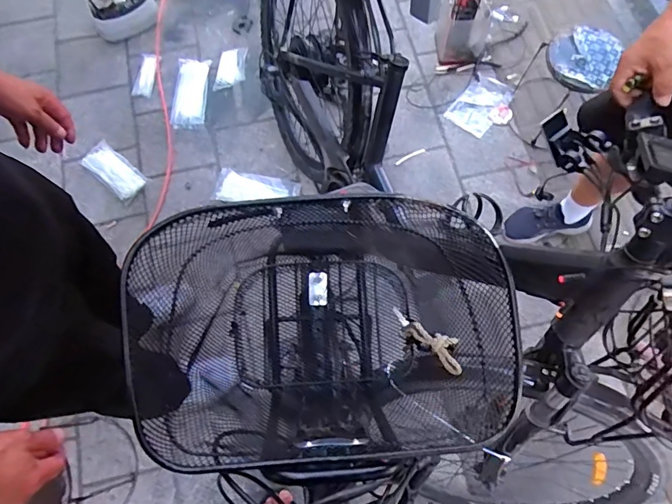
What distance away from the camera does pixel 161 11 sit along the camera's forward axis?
175.3cm

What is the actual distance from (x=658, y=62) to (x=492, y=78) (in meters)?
1.005

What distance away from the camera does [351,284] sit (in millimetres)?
666

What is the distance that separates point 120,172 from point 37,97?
80.8 cm

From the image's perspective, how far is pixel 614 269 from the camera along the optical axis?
56.0 centimetres

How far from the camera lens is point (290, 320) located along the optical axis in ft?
2.133

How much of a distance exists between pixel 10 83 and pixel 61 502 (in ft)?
2.643

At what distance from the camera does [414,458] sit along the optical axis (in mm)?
439

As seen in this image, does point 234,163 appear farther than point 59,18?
No

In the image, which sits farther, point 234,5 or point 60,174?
point 234,5

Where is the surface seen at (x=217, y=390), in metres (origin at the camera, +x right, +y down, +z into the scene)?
(-0.153, 0.178, 0.600)

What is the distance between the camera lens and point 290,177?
1514 mm

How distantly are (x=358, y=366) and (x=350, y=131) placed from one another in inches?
24.61

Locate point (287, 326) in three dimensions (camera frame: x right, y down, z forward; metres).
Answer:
(-0.067, 0.103, 0.648)

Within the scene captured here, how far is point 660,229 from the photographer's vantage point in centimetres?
50.3

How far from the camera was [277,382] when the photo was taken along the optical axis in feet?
2.062

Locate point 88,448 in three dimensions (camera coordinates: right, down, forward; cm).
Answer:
(-65.5, 51.9, 123.6)

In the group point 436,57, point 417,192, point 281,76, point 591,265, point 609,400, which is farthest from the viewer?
point 436,57

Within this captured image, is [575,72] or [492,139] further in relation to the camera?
[492,139]

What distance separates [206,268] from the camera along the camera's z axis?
21.00 inches

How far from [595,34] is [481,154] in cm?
44.6

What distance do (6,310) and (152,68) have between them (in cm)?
136.8

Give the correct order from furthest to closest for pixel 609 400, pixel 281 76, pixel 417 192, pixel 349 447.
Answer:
pixel 417 192 > pixel 281 76 > pixel 609 400 > pixel 349 447
